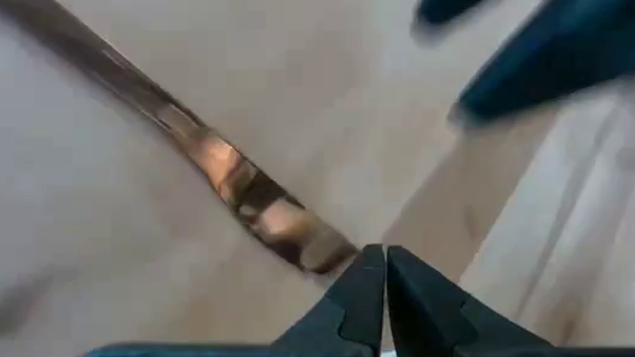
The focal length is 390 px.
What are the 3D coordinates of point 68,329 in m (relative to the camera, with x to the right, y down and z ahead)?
(-0.070, 0.043, 0.113)

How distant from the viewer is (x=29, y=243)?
0.11 metres

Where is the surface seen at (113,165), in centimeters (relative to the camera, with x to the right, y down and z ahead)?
(-6.3, -0.4, 12.5)

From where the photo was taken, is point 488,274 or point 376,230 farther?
point 488,274

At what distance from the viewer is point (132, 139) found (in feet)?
0.42

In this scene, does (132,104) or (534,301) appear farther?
(534,301)

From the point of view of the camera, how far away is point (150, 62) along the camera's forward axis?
0.14 m

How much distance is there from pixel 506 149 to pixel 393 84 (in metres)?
0.08

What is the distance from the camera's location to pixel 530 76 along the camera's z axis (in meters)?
0.10

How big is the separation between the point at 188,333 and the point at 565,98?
0.13 m

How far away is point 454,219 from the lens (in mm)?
183

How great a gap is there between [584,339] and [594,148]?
12.3cm

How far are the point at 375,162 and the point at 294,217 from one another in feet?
0.15

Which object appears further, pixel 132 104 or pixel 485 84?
pixel 132 104

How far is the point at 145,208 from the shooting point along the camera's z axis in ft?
0.42

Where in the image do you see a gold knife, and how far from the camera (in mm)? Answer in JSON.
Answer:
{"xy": [229, 178], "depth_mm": 140}

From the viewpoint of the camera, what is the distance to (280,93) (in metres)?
0.15

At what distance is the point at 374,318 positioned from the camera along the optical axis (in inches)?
2.51
